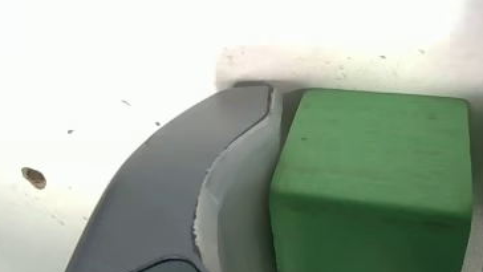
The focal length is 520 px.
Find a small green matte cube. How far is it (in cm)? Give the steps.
Location: (369, 194)
Endpoints: (269, 195), (471, 190)
Size in the image = √((471 − 269)² + (195 − 190)²) = 202 px
Physical size ≈ 4.0 cm
Depth = focal length × physical size / size in the image = 520 × 4.0 / 202 = 10.3 cm
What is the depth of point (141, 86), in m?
0.148
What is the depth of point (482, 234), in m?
0.149
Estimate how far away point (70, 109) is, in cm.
16.1
